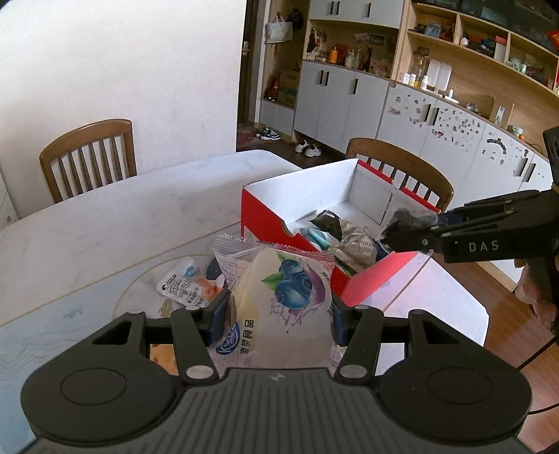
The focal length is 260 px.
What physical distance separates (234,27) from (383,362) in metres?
1.427

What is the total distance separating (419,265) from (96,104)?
1341mm

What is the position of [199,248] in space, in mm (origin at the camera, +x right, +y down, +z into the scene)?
(-136, 30, 415)

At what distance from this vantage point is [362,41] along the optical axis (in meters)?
1.948

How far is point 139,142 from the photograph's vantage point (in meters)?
1.070

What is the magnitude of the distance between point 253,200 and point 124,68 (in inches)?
41.82

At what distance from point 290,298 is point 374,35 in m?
2.698

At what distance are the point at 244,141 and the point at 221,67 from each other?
1726 mm

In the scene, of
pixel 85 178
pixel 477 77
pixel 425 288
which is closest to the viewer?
pixel 425 288

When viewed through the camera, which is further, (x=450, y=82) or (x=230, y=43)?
(x=450, y=82)

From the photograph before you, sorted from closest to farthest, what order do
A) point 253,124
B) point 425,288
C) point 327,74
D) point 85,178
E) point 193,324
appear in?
point 193,324
point 425,288
point 85,178
point 327,74
point 253,124

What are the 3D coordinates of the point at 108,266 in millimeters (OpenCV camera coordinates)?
(-280, 59, 350)

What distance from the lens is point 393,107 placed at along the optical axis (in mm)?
1771

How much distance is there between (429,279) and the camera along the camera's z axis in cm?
41.1

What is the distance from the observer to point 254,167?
657 mm

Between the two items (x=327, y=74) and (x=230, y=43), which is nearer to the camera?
(x=230, y=43)

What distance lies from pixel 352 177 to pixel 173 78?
99.2cm

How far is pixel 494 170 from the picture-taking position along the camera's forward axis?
4.236 ft

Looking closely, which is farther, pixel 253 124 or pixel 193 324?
pixel 253 124

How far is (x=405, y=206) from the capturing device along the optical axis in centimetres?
45.1

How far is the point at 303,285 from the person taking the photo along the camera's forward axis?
0.121 metres

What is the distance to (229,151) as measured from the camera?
1.454 metres

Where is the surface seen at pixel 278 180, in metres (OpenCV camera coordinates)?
(-0.004, -0.078, 0.402)
